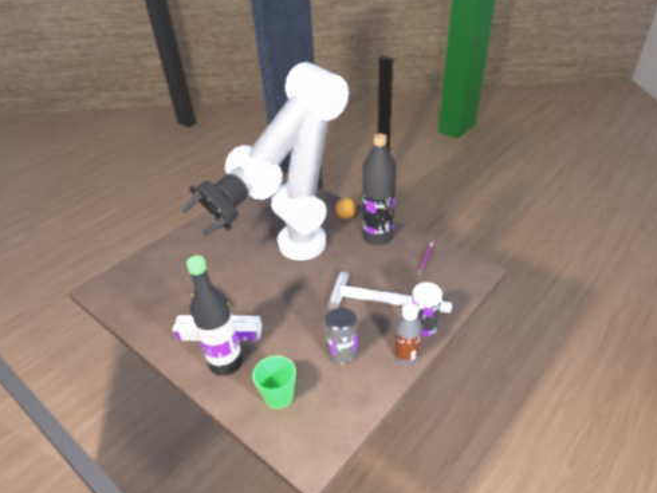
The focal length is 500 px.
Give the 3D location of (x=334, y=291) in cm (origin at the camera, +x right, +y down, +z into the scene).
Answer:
(1.6, 11.3, 124.6)

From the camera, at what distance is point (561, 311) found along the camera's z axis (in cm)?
219.3

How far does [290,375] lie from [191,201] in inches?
18.31

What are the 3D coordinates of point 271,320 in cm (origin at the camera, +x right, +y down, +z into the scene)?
(-13.8, 18.2, 121.3)

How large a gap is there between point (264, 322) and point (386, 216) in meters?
0.435

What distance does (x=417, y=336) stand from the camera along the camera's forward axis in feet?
3.409

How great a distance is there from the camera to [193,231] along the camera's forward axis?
59.42 inches

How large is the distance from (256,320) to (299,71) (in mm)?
586

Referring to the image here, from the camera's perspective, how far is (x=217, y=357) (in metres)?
1.051

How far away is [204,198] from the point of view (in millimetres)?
1195

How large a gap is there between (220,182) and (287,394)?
53.1 cm

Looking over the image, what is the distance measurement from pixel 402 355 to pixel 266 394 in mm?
305

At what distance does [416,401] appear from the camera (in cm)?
187.9

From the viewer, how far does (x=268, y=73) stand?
207.5 cm

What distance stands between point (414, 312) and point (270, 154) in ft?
1.753

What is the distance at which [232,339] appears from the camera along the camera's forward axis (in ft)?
3.440

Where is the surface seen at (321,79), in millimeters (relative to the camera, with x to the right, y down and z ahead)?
(-16, -369, 1131)

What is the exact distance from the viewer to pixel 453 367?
6.526ft
